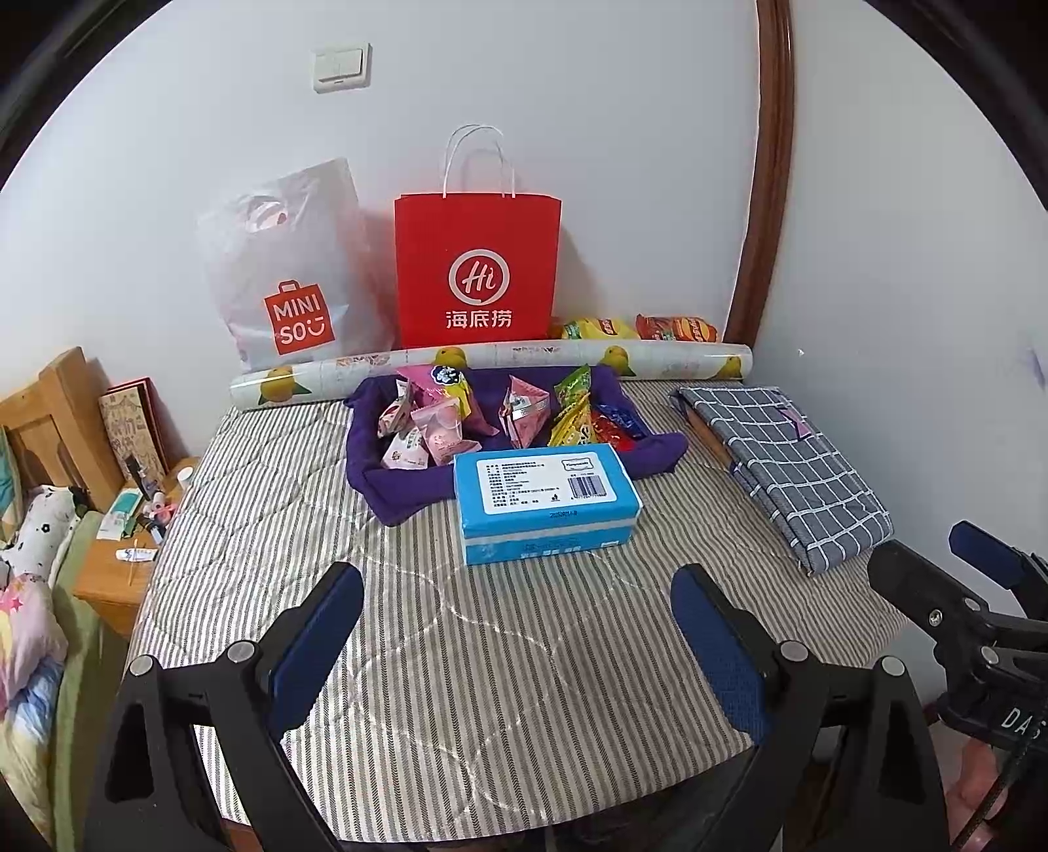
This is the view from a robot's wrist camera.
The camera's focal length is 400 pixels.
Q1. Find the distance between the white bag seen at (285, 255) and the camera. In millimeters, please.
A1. 406 millimeters.

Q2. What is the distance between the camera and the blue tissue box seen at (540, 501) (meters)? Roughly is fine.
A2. 0.33 meters.

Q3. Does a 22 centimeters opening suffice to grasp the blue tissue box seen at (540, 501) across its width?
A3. Yes.

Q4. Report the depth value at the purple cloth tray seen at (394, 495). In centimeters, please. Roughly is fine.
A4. 37 centimeters.

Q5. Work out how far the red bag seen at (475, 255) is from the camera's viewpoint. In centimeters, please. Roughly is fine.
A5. 50 centimeters.

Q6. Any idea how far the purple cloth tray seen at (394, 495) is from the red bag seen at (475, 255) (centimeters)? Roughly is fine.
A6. 34 centimeters.

